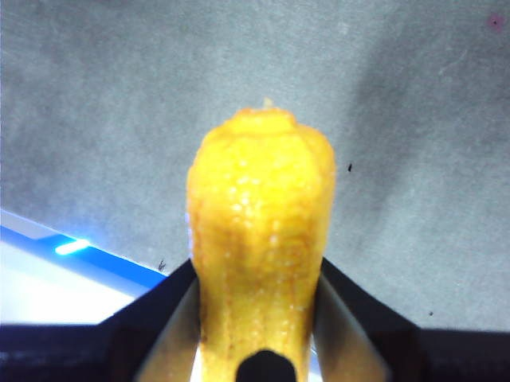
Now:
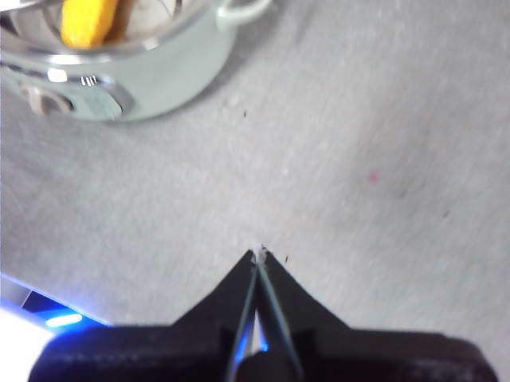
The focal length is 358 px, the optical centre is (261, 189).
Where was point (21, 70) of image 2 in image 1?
out of view
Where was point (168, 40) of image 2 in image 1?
out of view
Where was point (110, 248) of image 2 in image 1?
[113, 168]
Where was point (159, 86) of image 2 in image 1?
out of view
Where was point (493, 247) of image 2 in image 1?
out of view
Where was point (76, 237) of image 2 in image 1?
[70, 157]
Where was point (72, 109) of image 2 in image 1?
out of view
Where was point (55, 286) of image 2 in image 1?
[59, 218]
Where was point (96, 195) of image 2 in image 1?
[81, 99]
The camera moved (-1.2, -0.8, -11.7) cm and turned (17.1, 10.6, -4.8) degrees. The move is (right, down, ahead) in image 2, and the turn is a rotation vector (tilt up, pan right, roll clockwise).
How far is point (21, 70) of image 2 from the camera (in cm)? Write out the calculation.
In image 1: out of view, so can't triangulate
Depth ≈ 26.3 cm
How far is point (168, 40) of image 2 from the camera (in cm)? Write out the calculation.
In image 1: out of view, so can't triangulate
Depth ≈ 26.7 cm
